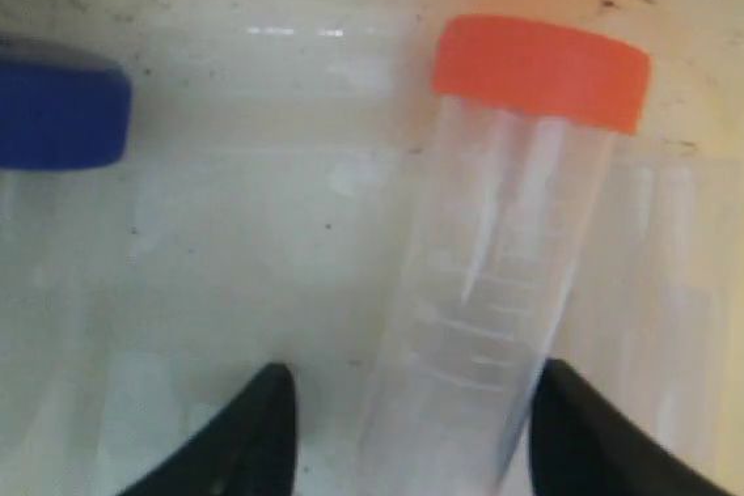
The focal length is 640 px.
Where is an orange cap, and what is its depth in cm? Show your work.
Location: (540, 70)
Edges: (438, 49), (646, 91)
Span in pixels = sqrt((646 - 438)^2 + (91 - 49)^2) = 212 px
True span: about 3.6 cm
Distance = focal length * true span / span in pixels = 640 * 3.6 / 212 = 10.9 cm
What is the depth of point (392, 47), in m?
0.111
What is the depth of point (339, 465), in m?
0.130
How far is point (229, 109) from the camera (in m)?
0.110
